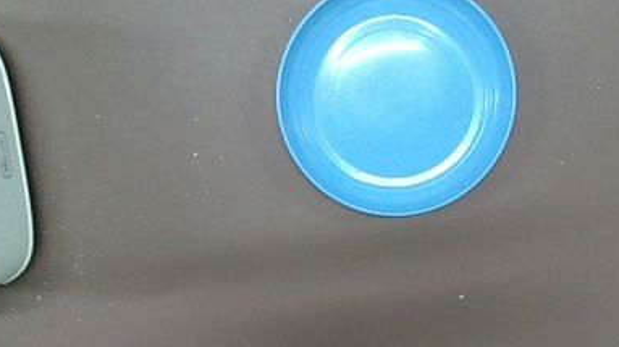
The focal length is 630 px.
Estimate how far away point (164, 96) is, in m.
0.54
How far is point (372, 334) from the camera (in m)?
0.58
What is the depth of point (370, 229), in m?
0.56
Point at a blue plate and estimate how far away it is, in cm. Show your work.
Location: (396, 84)
Edge pixels: (277, 95), (514, 95)
Apparent size = 514 − 277 = 237 px
True size ≈ 19.8 cm
Depth = focal length × true size / apparent size = 630 × 19.8 / 237 = 52.6 cm
